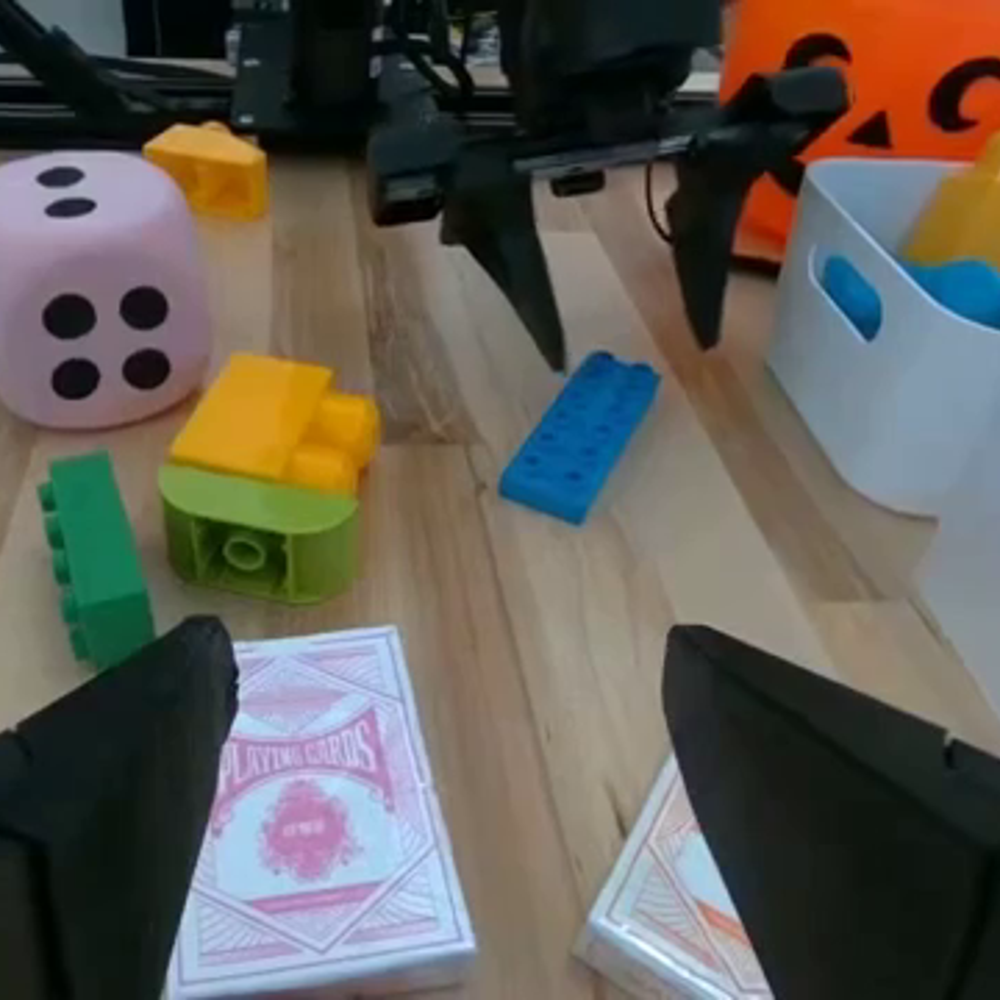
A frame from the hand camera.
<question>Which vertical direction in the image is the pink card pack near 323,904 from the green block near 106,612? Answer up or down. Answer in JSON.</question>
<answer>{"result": "down"}</answer>
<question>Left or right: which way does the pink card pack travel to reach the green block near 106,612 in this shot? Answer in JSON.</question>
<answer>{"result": "left"}</answer>
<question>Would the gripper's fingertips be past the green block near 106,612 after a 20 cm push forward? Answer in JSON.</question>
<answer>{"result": true}</answer>
